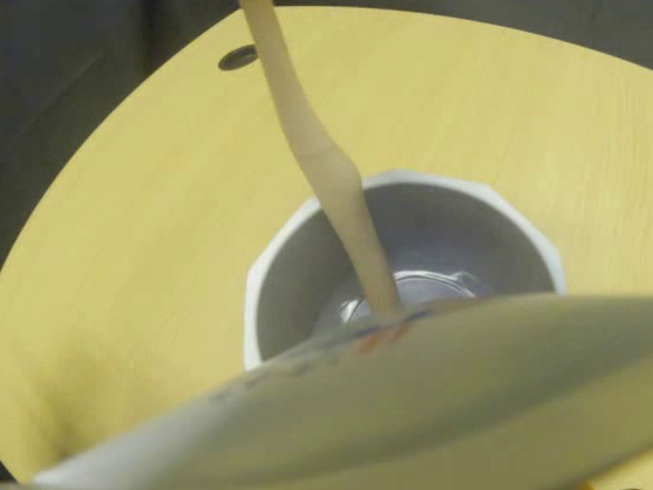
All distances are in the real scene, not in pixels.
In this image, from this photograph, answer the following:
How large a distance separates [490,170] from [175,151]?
0.259 meters

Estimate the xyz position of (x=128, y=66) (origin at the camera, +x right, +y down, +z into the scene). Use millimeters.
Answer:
(-443, -407, 623)

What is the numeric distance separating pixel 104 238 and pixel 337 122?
0.725 feet

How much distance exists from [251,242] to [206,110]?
0.576ft

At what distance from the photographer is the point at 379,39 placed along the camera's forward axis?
0.334 m

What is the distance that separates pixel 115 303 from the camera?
249 millimetres

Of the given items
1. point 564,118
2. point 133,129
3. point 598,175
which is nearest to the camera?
point 598,175

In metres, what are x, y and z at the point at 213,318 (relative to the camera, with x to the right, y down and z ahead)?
(-0.072, 0.050, 0.224)

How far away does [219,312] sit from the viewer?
22.4 centimetres

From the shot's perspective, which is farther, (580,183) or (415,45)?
(415,45)

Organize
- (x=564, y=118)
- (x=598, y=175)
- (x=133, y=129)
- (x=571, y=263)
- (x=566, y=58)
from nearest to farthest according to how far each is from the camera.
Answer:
(x=571, y=263) < (x=598, y=175) < (x=564, y=118) < (x=566, y=58) < (x=133, y=129)

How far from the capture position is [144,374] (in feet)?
0.716

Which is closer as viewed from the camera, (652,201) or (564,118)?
(652,201)

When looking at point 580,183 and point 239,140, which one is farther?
point 239,140

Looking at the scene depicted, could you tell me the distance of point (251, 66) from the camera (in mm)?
348

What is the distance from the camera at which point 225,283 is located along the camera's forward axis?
0.233 m

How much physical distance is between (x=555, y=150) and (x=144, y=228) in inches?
12.40

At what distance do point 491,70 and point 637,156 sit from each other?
15.3 centimetres

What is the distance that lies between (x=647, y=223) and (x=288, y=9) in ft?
1.652

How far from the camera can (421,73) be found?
0.958ft

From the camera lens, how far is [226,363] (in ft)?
0.683

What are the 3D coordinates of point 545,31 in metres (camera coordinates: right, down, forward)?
(0.242, -0.299, 0.326)

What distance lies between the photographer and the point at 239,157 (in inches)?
11.12
